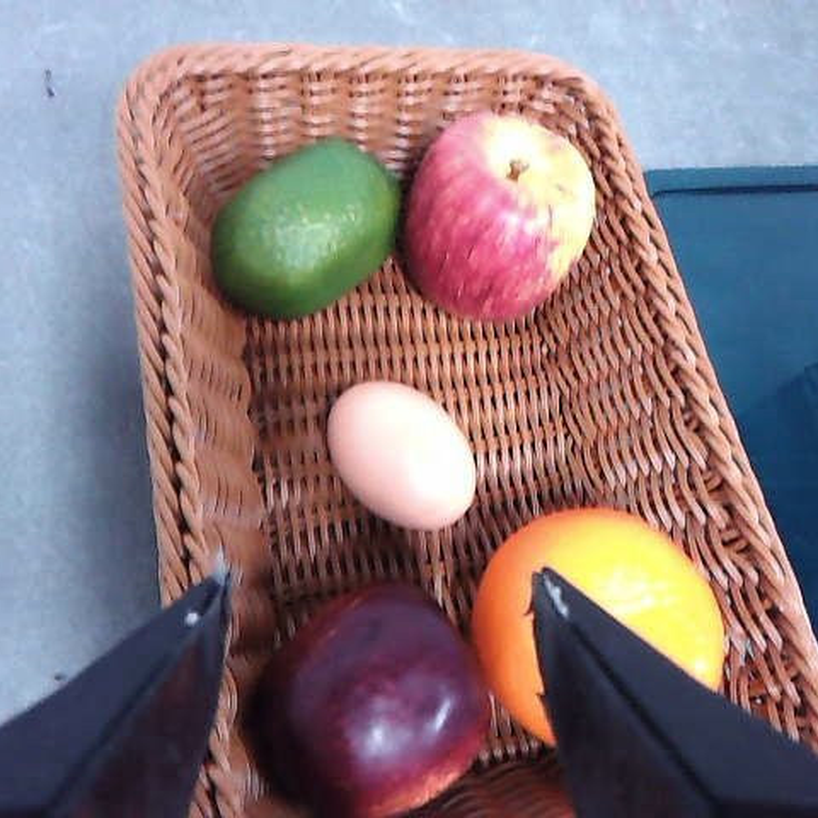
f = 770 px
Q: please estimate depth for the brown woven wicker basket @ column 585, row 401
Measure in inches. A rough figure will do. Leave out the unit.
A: 12
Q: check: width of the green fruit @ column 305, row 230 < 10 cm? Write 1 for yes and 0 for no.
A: 1
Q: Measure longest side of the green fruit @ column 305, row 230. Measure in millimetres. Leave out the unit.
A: 76
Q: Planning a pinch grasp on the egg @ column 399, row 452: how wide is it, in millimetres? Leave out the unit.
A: 60
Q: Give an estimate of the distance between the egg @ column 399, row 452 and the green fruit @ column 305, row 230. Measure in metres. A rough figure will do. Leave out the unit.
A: 0.08
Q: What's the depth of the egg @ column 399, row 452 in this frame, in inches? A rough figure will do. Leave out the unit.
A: 10
